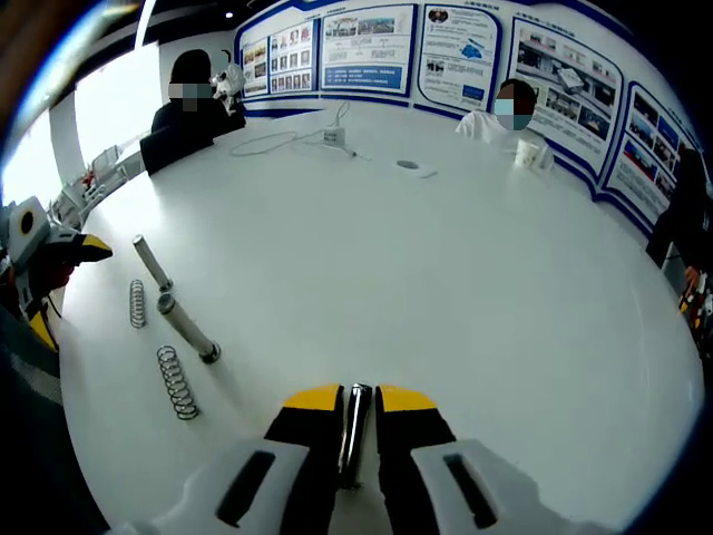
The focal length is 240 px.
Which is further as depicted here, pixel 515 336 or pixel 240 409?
pixel 515 336

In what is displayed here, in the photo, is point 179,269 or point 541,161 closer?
point 179,269

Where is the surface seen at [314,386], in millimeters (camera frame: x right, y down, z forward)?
(-26, 64, 122)

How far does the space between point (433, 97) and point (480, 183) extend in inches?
73.37

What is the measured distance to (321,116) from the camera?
2.424ft

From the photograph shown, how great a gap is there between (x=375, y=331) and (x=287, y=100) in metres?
3.542

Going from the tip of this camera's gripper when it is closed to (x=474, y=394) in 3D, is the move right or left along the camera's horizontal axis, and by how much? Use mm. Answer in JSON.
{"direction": "right", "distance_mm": 66}

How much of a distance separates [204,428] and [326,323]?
4.29 inches

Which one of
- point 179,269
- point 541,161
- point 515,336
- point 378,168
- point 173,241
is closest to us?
point 515,336

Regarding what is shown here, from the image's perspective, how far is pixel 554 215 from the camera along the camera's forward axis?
314 millimetres

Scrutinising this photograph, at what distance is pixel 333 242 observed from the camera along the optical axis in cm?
21.1

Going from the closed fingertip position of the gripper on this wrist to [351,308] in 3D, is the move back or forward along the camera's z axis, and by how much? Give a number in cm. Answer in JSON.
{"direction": "forward", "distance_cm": 3.7}

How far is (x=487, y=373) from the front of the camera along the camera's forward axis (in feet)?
0.423

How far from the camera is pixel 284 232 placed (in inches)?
8.61

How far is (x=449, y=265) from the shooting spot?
19.8cm

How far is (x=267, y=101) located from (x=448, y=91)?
2766 mm

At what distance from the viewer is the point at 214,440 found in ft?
0.292

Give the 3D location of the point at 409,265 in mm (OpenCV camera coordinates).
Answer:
(41, -7, 194)

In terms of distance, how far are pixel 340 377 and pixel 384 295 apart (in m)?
0.069

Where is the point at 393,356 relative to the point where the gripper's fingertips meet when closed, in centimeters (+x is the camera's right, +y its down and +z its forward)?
(1.7, -1.1, 1.3)

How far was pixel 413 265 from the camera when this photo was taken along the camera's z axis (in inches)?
7.66

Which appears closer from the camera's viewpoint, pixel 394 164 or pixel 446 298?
pixel 446 298

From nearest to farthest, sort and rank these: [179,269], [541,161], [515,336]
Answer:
[515,336] → [179,269] → [541,161]

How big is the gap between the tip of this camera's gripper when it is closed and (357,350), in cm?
2.2

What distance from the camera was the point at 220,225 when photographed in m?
0.226

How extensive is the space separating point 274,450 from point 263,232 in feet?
0.675

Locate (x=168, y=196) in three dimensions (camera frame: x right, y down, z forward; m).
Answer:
(-0.336, -0.136, 0.291)
